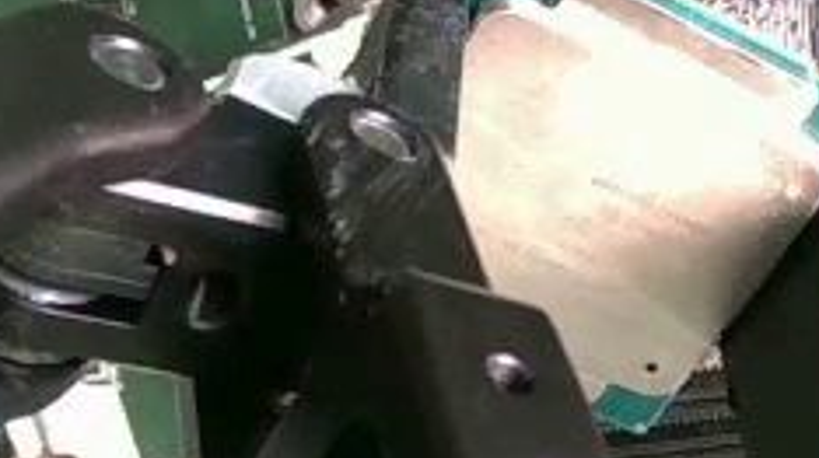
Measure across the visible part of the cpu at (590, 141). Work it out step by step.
True size ≈ 3.9 cm
Edges: (465, 45), (765, 275)
Size in the image = √((765 - 465)² + (275 - 45)²) = 378 px
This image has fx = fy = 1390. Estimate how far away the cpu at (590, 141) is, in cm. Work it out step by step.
Depth = focal length · true size / size in the image = 1390 · 3.9 / 378 = 14.3 cm
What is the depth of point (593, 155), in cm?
13.9
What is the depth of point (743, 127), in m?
0.137
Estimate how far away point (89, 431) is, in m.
0.241
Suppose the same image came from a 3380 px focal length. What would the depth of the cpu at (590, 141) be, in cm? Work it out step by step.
Depth = focal length · true size / size in the image = 3380 · 3.9 / 378 = 34.9 cm
